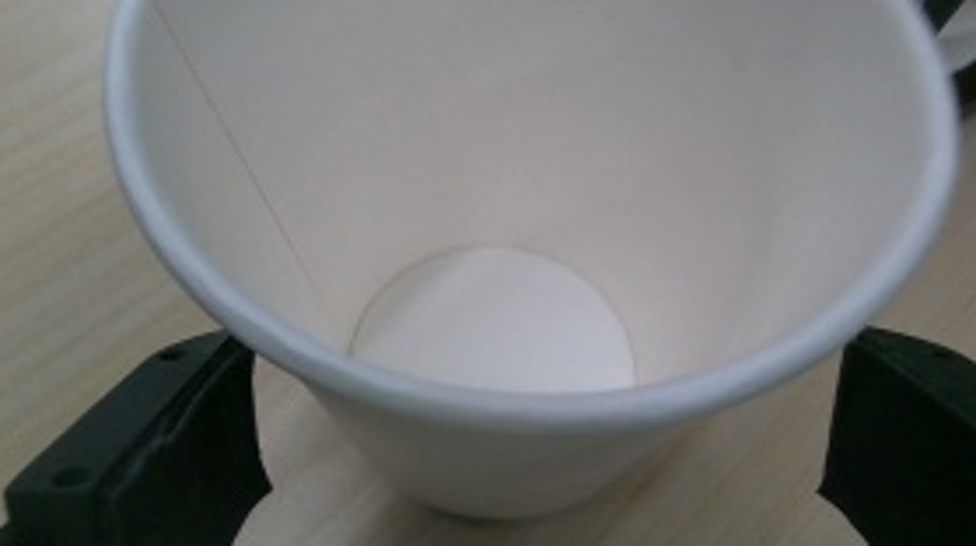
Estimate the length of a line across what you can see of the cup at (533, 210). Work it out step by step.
Actual span ~ 6.9 cm
Edge pixels: (134, 210), (942, 210)
Span in pixels = 942 - 134 = 808 px
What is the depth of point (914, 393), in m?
0.08
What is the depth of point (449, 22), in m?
0.10
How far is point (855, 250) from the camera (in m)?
0.07
